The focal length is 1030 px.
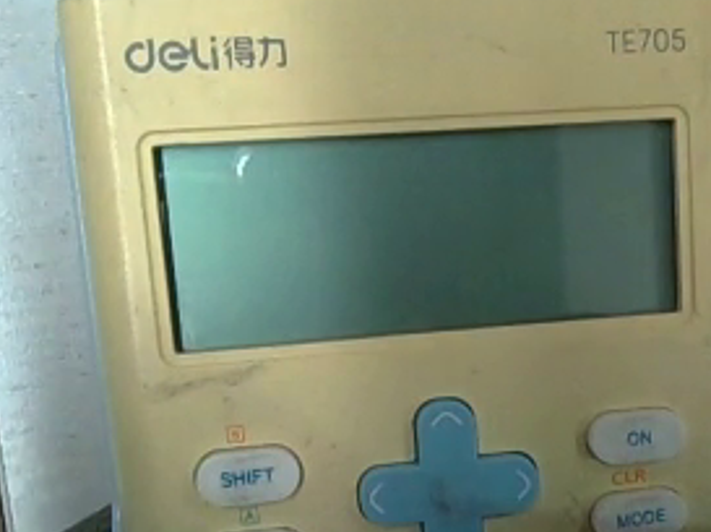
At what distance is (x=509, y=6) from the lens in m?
0.109

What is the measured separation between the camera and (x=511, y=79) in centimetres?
10.9

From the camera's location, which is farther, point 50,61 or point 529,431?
point 50,61

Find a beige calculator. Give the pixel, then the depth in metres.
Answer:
[433,475], 0.108 metres

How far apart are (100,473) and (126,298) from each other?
0.170ft

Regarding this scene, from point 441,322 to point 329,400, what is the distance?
0.047ft

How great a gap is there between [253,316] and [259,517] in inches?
0.83

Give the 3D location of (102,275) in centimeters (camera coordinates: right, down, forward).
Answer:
(-2.6, 0.1, 11.0)

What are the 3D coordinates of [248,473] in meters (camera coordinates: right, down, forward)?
(-0.011, 0.022, 0.108)

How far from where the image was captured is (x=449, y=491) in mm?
108

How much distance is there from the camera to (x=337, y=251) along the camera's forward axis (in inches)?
4.27

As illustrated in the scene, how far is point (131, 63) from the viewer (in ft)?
0.355

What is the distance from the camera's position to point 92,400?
0.152 meters

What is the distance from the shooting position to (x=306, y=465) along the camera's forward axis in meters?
0.108

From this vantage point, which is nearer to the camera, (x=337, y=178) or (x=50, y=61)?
(x=337, y=178)

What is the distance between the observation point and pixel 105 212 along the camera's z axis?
10.9 centimetres

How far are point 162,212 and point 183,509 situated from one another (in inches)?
1.20
